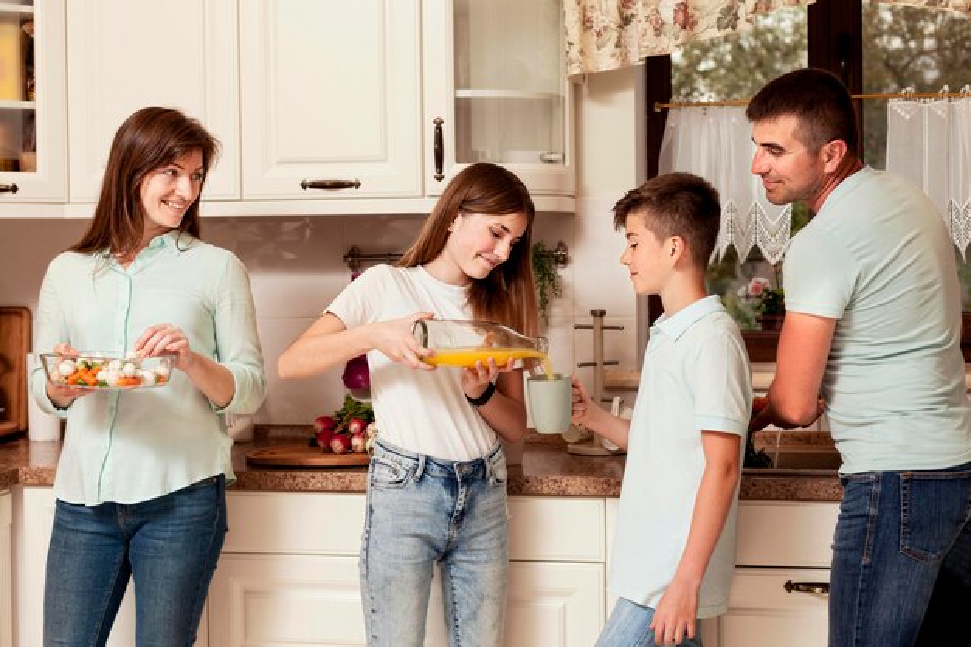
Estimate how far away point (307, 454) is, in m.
2.564
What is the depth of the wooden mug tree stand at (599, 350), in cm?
283.4
